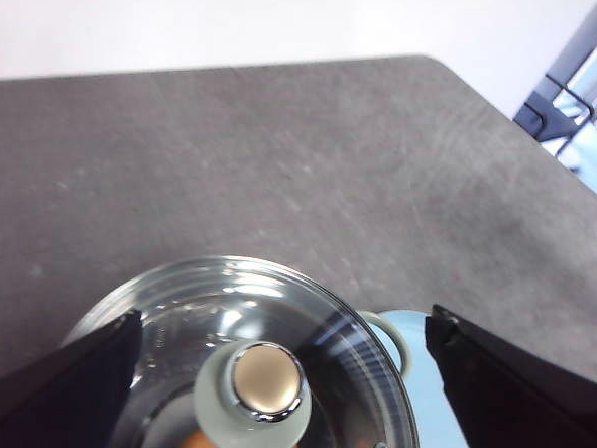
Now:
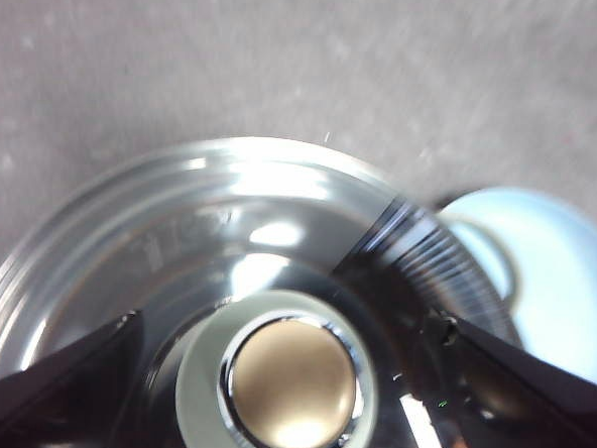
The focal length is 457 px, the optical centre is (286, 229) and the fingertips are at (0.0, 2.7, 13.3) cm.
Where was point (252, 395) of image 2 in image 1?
[244, 380]
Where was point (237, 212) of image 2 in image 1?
[225, 304]
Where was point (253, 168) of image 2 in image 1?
[238, 274]
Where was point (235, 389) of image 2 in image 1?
[235, 376]
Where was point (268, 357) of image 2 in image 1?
[254, 363]
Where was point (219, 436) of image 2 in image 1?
[223, 412]
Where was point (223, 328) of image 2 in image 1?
[226, 355]
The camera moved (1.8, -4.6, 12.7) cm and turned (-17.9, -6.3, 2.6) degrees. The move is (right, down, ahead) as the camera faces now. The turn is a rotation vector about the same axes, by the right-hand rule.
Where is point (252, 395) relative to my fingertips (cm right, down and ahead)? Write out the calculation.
Same point in image 1: (244, 380)
Lens distortion: small
Corrected for the turn = (244, 380) rotated by (17.9, 6.3, -2.6) degrees = (299, 232)
Shift in y = 232 − 395 = -163 px
Pixels from centre = 232 − 229 = 3 px
Depth = (focal length × move down − pixels from centre × move ahead) / shift = (457 × (-4.6) − 3 × 12.7) / (-163) = (-2102.2 − 38.1) / (-163) = -2140.3 / (-163) = 13.1 cm
Right of the camera = (x − centre x) × depth / focal length = (252 − 286) × 13.1 / 457 = -1.0 cm
Down from the camera = (y − centre y) × depth / focal length = (395 − 229) × 13.1 / 457 = 4.8 cm
Offset = (right, down, depth) − fingertips = (-1.0, 4.8, 13.1) − (0.0, 2.7, 13.3) = (-1.0, 2.1, -0.2) cm
Would closing now pinch that exact spot? no
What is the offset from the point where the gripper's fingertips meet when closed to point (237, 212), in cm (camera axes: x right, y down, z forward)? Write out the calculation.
Same point in image 1: (225, 304)
Lens distortion: small
Corrected for the turn = (225, 304) rotated by (17.9, 6.3, -2.6) degrees = (276, 161)
Shift in y = 161 − 212 = -51 px
Pixels from centre = 161 − 229 = -68 px
Depth = (focal length × move down − pixels from centre × move ahead) / shift = (457 × (-4.6) − (-68) × 12.7) / (-51) = (-2102.2 − (-863.6)) / (-51) = -1238.6 / (-51) = 24.3 cm
Right of the camera = (x − centre x) × depth / focal length = (237 − 286) × 24.3 / 457 = -2.6 cm
Down from the camera = (y − centre y) × depth / focal length = (212 − 229) × 24.3 / 457 = -0.9 cm
Offset = (right, down, depth) − fingertips = (-2.6, -0.9, 24.3) − (0.0, 2.7, 13.3) = (-2.6, -3.6, 11.0) cm
Would closing now pinch that exact spot? no
